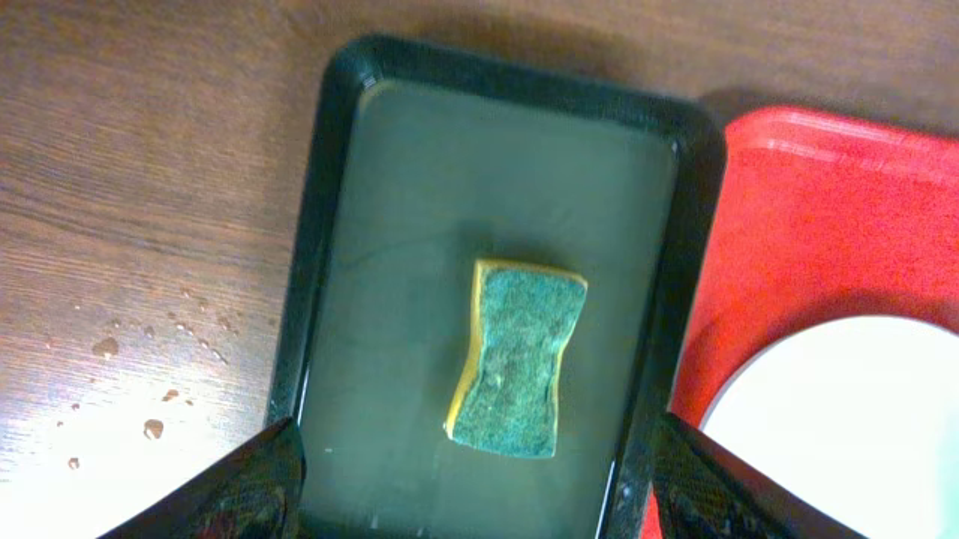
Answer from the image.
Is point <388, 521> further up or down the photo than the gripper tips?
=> down
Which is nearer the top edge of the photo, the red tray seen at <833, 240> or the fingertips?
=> the red tray seen at <833, 240>
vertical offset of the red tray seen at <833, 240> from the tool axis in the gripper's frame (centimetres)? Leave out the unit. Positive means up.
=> -3.1
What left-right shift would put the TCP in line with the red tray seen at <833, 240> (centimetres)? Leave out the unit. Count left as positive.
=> -19.8
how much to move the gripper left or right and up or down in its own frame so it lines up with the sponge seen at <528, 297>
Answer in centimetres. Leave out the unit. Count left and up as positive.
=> [-2.4, -4.5]
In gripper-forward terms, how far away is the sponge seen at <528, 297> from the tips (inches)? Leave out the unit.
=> 5.4
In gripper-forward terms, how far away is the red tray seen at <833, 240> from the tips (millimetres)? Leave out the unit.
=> 179
